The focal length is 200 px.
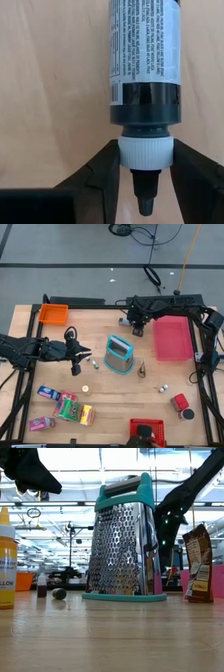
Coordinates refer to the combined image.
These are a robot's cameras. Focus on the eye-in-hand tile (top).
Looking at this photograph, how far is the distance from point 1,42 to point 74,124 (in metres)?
0.068

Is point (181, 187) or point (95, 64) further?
point (95, 64)

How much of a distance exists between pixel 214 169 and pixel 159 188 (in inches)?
2.74

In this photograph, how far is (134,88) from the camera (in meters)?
0.087

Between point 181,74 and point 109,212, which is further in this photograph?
point 181,74

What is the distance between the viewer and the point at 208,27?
0.132 meters

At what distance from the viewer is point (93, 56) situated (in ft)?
0.429

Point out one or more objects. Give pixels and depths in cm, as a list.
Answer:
- dark bottle (145,62): 8.5 cm

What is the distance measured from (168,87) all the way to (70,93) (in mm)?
67

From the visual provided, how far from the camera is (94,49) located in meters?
0.131

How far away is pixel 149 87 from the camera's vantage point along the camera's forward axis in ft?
0.280

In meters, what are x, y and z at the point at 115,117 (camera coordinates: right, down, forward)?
(0.002, 0.003, 0.093)

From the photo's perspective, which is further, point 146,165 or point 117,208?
point 117,208

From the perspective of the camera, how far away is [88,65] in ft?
0.429

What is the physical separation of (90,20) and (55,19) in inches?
0.87

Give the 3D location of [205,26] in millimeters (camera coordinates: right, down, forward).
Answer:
(63, -58, 132)

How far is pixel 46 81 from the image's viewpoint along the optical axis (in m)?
0.130

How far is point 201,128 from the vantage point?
0.132 metres
